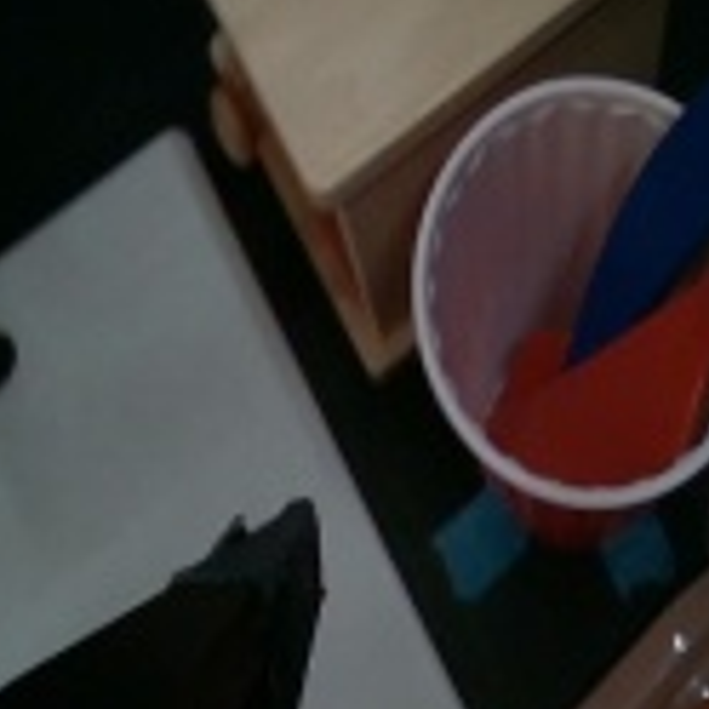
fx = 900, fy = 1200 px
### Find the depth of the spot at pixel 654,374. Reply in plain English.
It's roughly 25.2 centimetres from the lens.

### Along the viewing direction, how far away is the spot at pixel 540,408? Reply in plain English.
30.0 centimetres.

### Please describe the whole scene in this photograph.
A cup with a white rim and interior holds red and blue items and stands on a dark surface, with pieces of blue tape near its base. Beside it are a light wooden box-like object and a flat white board with a dark opening. A dark gripper tip extends over the board, and part of a pinkish-brown object is visible in the lower right corner.

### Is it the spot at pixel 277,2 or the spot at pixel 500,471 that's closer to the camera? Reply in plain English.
The spot at pixel 500,471, it seems.

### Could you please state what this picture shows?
The picture shows a dimly lit, dark surface on which a cup of red and blue items stands near a wooden box-like object and a white board, with a dark gripper tip in the foreground.

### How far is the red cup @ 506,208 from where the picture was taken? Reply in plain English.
Roughly 29.7 centimetres from the viewpoint.

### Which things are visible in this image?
A cup containing red and blue items, a wooden box-like object, a white board, pieces of blue tape, a dark gripper tip and part of a pinkish-brown object are visible.

